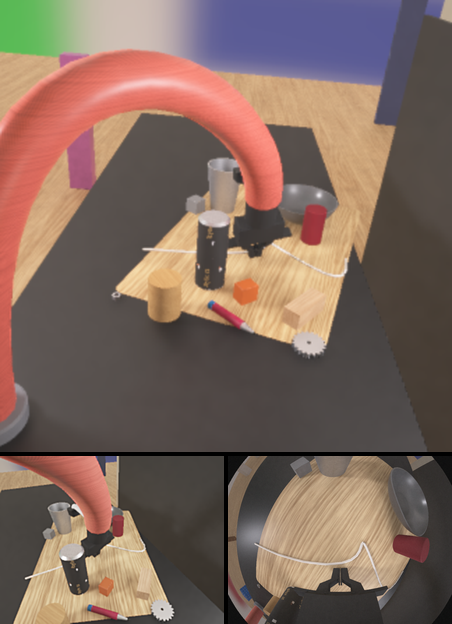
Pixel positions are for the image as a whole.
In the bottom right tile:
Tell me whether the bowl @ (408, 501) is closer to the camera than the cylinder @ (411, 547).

nope

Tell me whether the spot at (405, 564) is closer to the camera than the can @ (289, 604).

nope

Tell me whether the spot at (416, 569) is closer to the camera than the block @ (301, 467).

nope

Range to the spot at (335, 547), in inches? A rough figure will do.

approximately 5 inches

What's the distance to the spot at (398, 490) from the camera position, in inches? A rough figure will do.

approximately 5 inches

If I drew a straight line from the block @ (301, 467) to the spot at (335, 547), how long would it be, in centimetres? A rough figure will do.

approximately 16 centimetres

